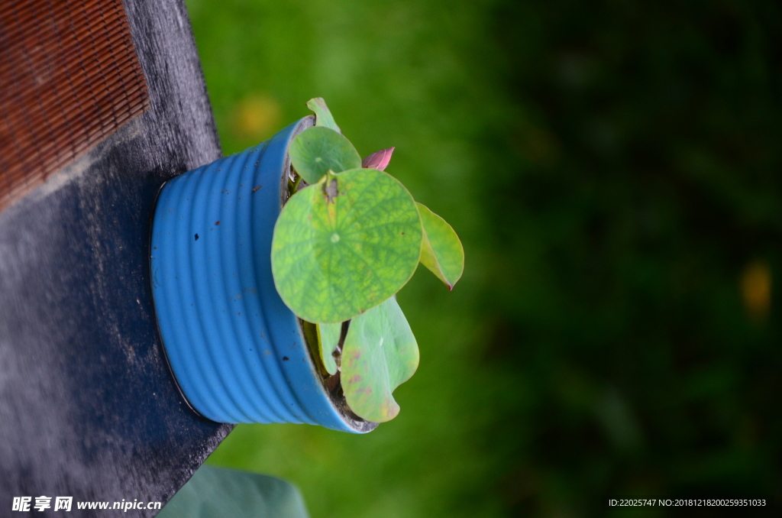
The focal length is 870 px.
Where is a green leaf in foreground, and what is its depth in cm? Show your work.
Pixel: (345, 245)
Edge pixels: (285, 302), (402, 187)
Size in pixels = √((402 - 285)² + (302 - 187)²) = 164 px
Physical size ≈ 5.3 cm
Depth = focal length × physical size / size in pixels = 870 × 5.3 / 164 = 28.1 cm
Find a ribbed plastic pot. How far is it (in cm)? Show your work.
Pixel: (235, 295)
Edge pixels: (207, 166), (263, 422)
Size in pixels = √((263 - 207)² + (422 - 166)²) = 262 px
Physical size ≈ 8.9 cm
Depth = focal length × physical size / size in pixels = 870 × 8.9 / 262 = 29.6 cm
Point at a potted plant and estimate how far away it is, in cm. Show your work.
Pixel: (294, 281)
Edge pixels: (259, 422), (327, 107)
Size in pixels = √((327 - 259)² + (422 - 107)²) = 322 px
Physical size ≈ 10.7 cm
Depth = focal length × physical size / size in pixels = 870 × 10.7 / 322 = 28.9 cm
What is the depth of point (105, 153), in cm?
28.9
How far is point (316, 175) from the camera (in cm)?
28.6
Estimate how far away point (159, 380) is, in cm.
30.3
